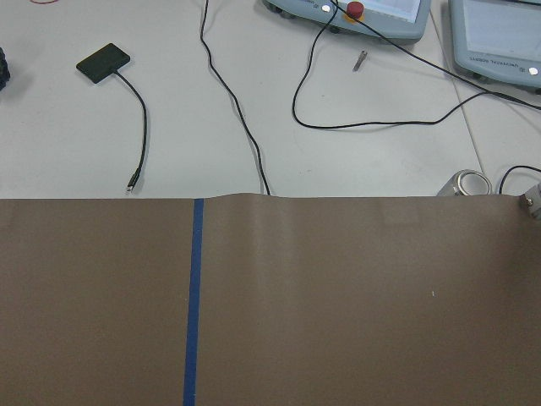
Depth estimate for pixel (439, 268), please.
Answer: I'd say 40.6 cm.
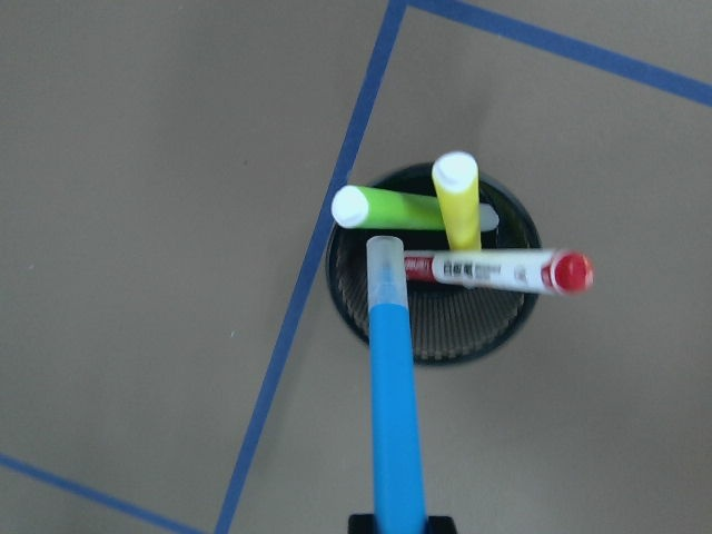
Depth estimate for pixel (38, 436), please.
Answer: I'd say 37.9 cm.
